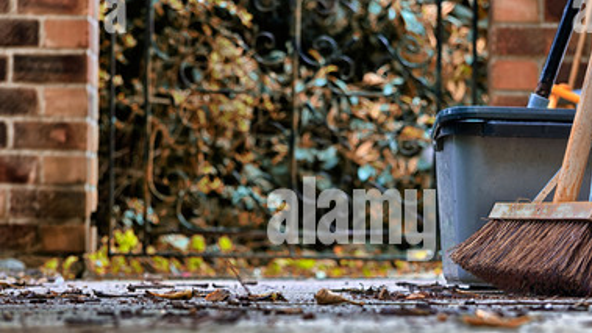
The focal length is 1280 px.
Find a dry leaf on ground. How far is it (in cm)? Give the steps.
Position in the image: (494, 319)
Edges: (461, 318), (530, 321)
Apparent size = √((530 - 461)² + (321 - 318)²) = 69 px
Actual size ≈ 8.5 cm
Distance from the camera = focal length · actual size / apparent size = 1280 · 8.5 / 69 = 157.7 cm
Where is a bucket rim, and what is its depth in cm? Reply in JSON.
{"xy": [531, 116], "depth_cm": 225.8}
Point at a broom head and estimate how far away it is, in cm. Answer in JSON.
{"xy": [550, 247], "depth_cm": 200.5}
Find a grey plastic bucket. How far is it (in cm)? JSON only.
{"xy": [511, 164], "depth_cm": 228.6}
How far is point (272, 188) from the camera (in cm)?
368.2
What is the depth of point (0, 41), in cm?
309.2
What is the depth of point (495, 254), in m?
2.065
